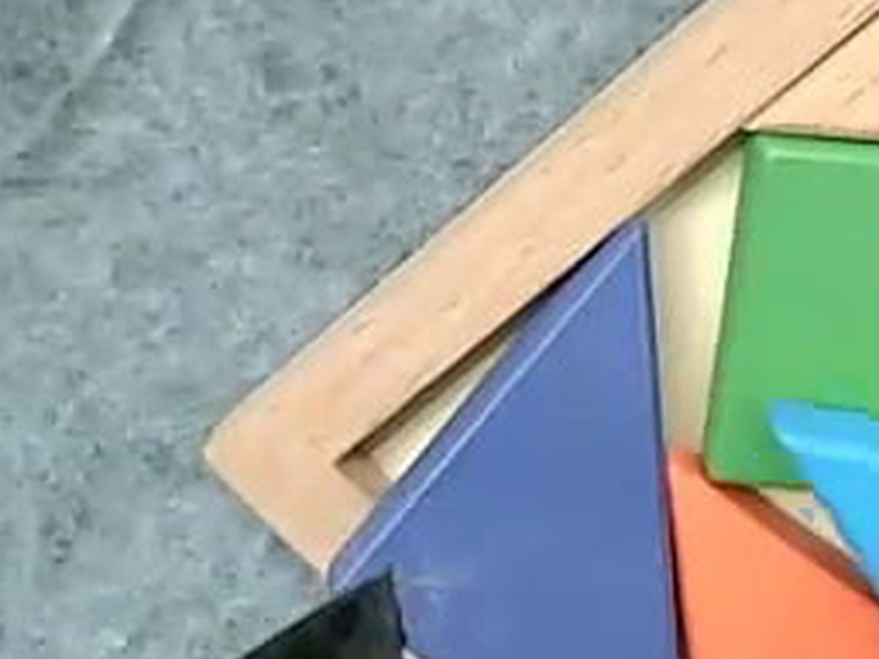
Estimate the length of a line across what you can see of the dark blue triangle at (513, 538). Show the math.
True span ~ 3.2 cm
Edge pixels: (346, 552), (667, 527)
Span in the image = sqrt((667 - 346)**2 + (552 - 527)**2) = 322 px
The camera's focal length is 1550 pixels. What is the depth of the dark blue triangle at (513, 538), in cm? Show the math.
Depth = focal length * true span / span in the image = 1550 * 3.2 / 322 = 15.4 cm
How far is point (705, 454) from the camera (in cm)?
15.4
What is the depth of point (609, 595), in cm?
15.4
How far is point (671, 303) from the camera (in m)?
0.154
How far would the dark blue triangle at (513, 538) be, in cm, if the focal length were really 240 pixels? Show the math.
Depth = focal length * true span / span in the image = 240 * 3.2 / 322 = 2.4 cm
